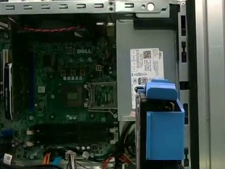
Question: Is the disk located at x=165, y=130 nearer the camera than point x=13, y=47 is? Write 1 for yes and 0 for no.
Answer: 1

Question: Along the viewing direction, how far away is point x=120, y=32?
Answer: Approximately 31.2cm.

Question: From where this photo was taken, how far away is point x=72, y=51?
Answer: Approximately 46.0cm.

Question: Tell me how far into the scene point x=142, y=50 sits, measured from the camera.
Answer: Approximately 31.0cm.

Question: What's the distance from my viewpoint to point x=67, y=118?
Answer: Approximately 46.3cm.

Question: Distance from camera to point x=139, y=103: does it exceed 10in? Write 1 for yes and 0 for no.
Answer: 0

